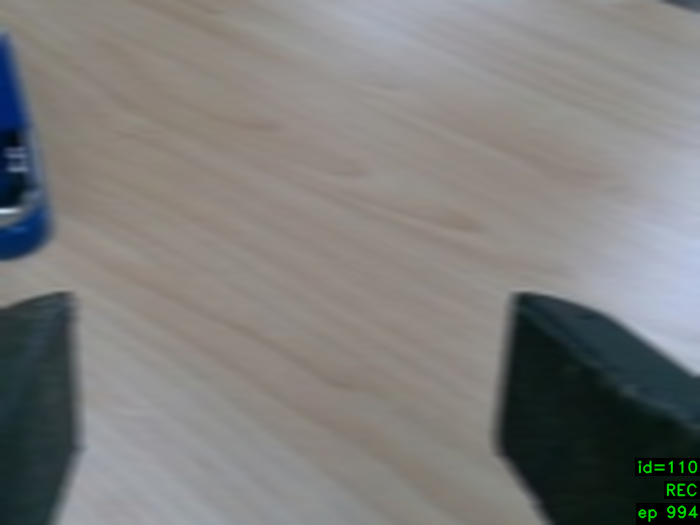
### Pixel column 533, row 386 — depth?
The estimated depth of pixel column 533, row 386 from the camera is 9.6 centimetres.

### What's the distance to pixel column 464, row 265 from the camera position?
The camera is separated from pixel column 464, row 265 by 27.7 centimetres.

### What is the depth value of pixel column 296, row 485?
From the viewpoint of this photo, pixel column 296, row 485 is 20.3 centimetres away.

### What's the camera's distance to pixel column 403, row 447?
Pixel column 403, row 447 lies at roughly 21.9 centimetres from the camera.

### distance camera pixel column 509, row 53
The depth of pixel column 509, row 53 is 38.7 centimetres.

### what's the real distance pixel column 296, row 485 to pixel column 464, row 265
A straight line from pixel column 296, row 485 to pixel column 464, row 265 would be 11.0 centimetres long.

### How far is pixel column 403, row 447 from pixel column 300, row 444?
Measured point to point, pixel column 403, row 447 and pixel column 300, row 444 are 3.0 centimetres apart.

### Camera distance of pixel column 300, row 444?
The z-distance from the camera to pixel column 300, row 444 is 21.2 centimetres.

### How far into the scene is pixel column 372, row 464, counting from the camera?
Along the camera's viewing axis, pixel column 372, row 464 is 21.2 centimetres out.

